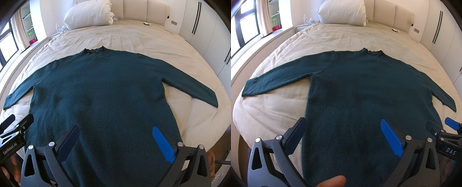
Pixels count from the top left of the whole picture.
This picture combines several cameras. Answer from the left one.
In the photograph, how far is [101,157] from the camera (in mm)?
146

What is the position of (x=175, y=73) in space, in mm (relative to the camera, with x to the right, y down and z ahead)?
(239, -109, 285)

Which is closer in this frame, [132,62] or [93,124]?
[93,124]

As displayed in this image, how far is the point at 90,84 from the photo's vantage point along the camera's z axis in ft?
0.80

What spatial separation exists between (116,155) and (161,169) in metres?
0.10

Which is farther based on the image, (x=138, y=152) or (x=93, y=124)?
(x=93, y=124)

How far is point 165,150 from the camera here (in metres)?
0.07

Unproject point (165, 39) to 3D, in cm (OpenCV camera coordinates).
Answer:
(44.6, -54.4, 56.2)

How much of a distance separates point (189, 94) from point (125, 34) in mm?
617

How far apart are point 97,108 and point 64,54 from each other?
1.239 ft

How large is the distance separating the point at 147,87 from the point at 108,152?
0.19m

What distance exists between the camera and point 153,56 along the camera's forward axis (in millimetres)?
353

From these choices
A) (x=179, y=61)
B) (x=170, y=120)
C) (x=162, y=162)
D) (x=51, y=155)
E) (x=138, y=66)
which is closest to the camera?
(x=51, y=155)

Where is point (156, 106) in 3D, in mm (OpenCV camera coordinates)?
(104, 15, 208)

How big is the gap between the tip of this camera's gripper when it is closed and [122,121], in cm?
6.2

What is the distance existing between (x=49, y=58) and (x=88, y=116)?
0.46 meters

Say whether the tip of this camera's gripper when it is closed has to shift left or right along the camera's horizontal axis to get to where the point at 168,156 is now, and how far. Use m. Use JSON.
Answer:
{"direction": "right", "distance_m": 0.049}

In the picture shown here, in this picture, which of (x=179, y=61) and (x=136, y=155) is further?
(x=179, y=61)

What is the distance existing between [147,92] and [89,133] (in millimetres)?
180

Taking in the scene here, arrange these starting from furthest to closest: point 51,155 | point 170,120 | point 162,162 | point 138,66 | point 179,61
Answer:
point 179,61
point 138,66
point 170,120
point 162,162
point 51,155

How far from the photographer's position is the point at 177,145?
61 millimetres

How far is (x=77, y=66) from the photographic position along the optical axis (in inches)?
11.66

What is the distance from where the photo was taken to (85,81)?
0.25 metres

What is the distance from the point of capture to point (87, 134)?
17.0 cm

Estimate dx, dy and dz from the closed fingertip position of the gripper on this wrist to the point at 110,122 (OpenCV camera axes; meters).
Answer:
(-0.013, 0.011, 0.058)

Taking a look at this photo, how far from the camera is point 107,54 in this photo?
0.34 meters

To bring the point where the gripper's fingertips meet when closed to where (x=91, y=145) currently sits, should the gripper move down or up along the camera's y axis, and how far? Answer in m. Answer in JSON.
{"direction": "down", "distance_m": 0.055}
